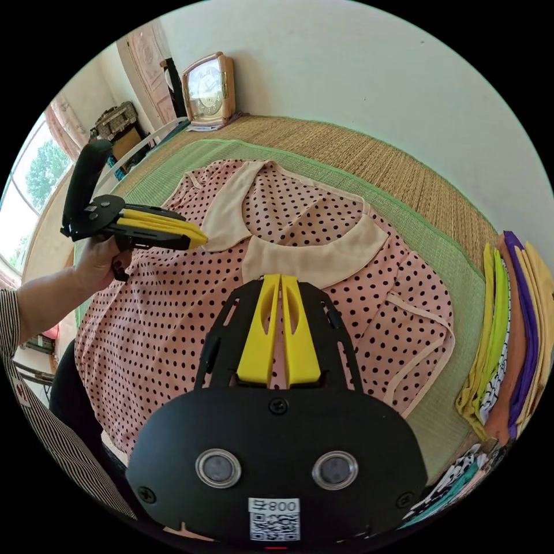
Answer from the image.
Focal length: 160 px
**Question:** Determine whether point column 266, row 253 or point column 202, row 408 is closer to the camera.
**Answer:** Point column 202, row 408.

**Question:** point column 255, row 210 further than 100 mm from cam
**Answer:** Yep.

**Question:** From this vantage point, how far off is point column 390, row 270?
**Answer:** Approx. 169 mm.

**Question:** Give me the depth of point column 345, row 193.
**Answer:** Approx. 213 mm.

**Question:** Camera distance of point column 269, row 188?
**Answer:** Approx. 243 mm.

